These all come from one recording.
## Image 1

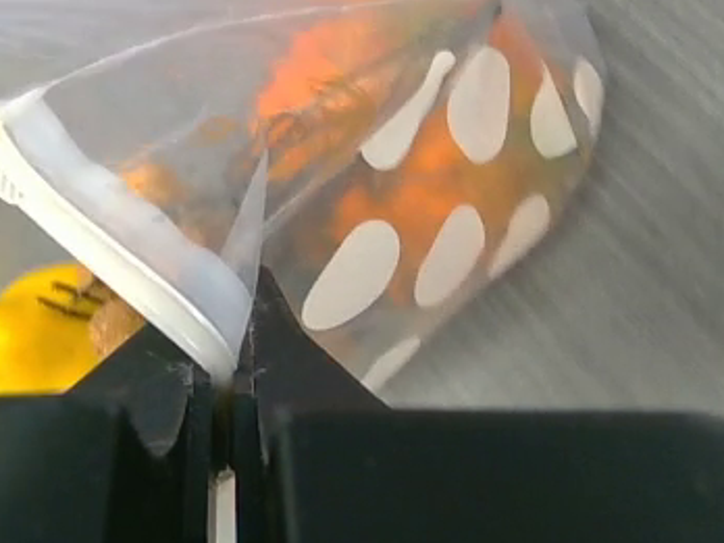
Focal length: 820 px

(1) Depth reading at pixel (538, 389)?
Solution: Close to 32.7 cm.
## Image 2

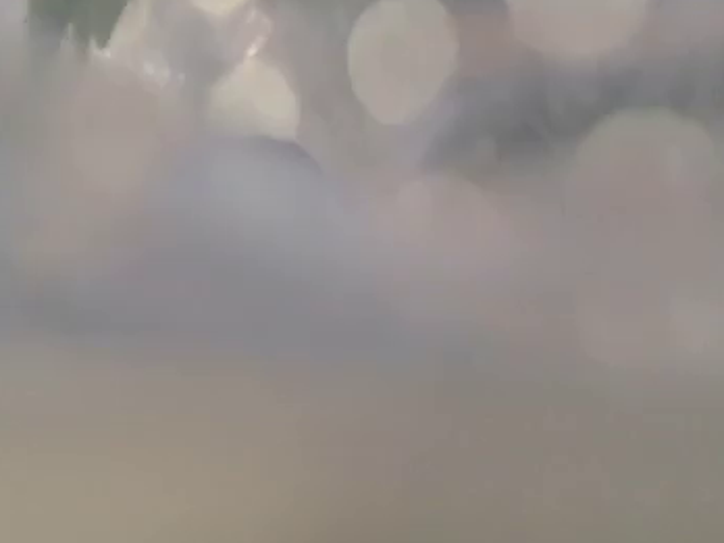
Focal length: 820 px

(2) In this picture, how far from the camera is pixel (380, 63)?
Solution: It's roughly 18.9 cm from the lens.
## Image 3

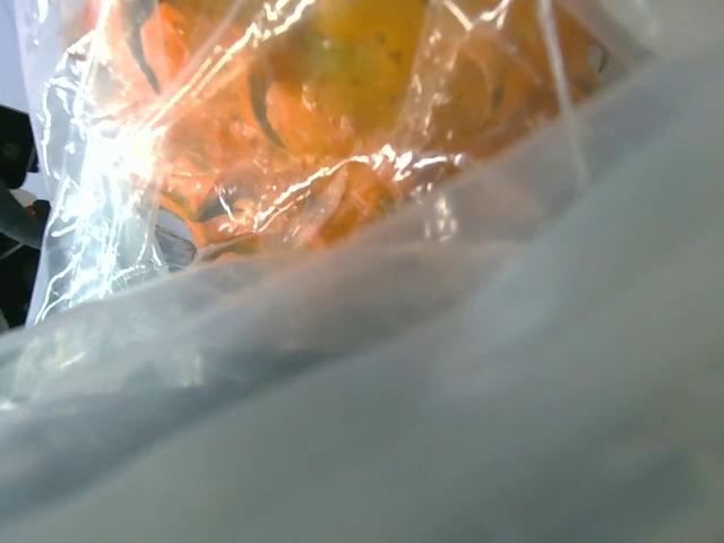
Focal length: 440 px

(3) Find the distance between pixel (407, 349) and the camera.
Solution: Estimated at 10.4 cm.
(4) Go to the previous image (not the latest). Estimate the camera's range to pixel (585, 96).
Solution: Approximately 17.2 cm.
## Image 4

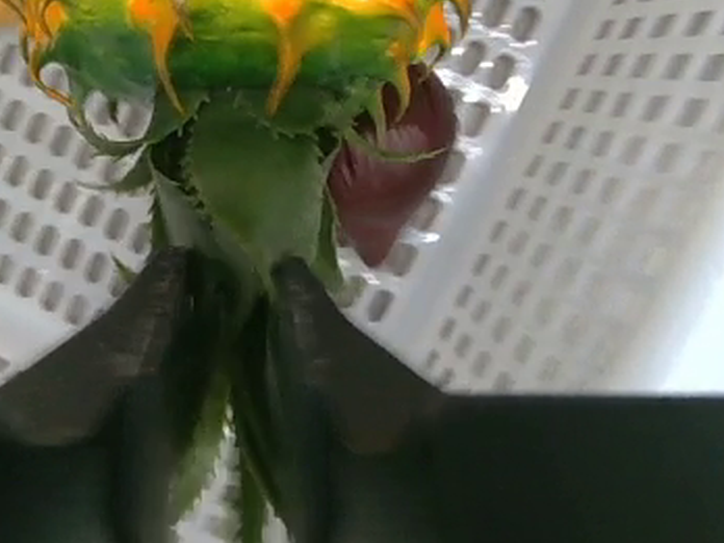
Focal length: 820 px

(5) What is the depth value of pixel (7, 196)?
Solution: Depth: 25.3 cm.
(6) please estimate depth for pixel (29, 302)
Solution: Looks like 25.6 cm.
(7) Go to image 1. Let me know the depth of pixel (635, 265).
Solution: Around 31.8 cm.
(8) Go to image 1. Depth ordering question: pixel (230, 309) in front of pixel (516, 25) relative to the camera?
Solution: Yes.
